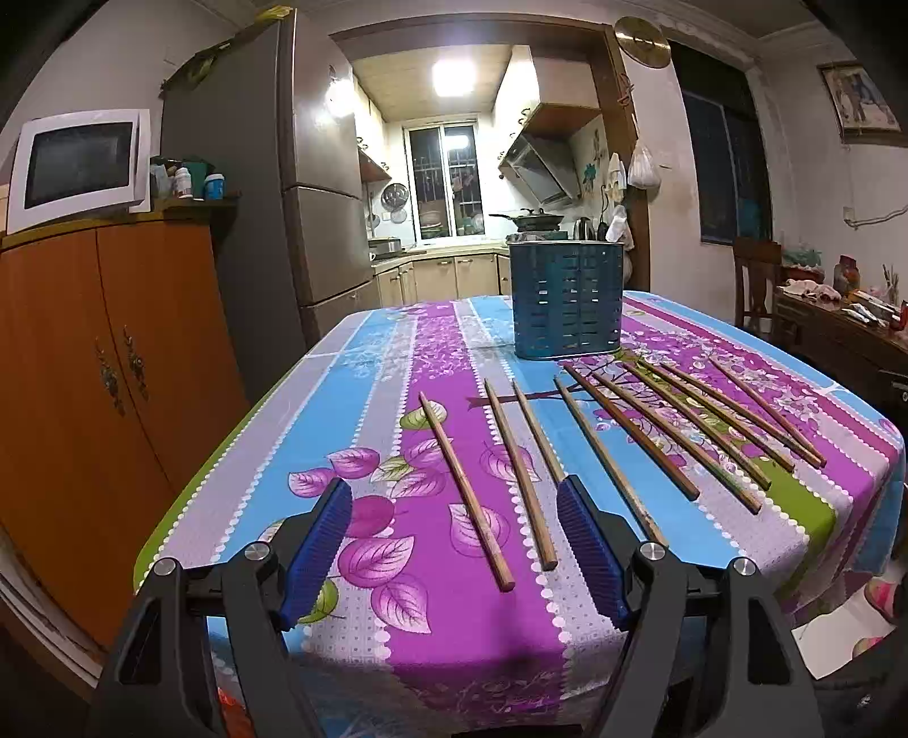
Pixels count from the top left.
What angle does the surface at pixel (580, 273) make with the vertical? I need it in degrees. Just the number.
1
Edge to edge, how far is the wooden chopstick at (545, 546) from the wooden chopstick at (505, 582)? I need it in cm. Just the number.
1.8
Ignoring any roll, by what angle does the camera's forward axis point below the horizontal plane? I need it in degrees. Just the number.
22
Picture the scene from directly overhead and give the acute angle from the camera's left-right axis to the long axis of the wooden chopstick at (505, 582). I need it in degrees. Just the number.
75
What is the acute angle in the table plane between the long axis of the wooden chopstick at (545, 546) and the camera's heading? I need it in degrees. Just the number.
1
